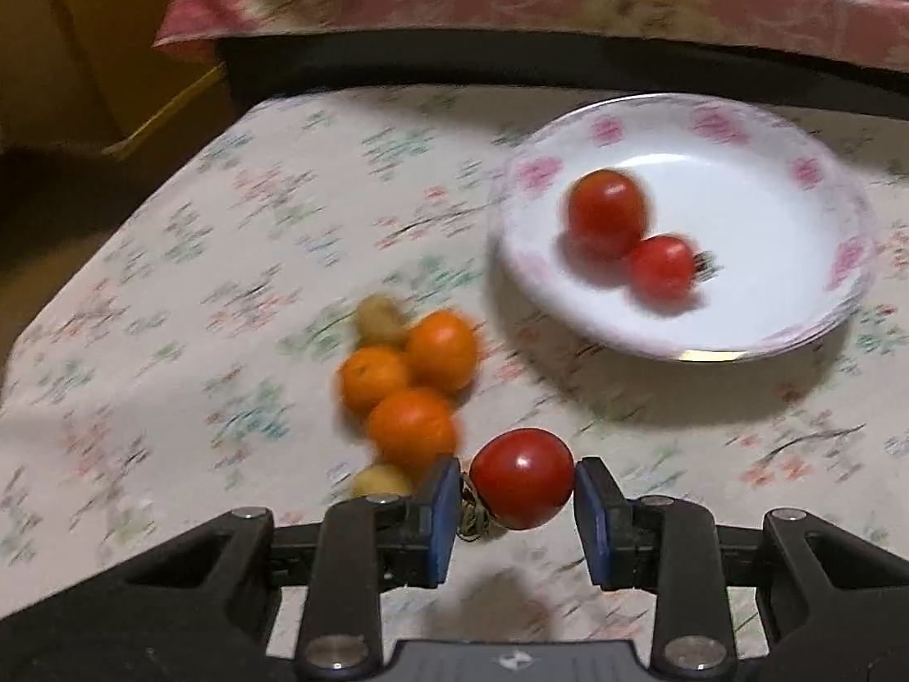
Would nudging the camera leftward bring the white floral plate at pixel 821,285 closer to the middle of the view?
no
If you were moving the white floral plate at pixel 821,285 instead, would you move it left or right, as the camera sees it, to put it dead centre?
left
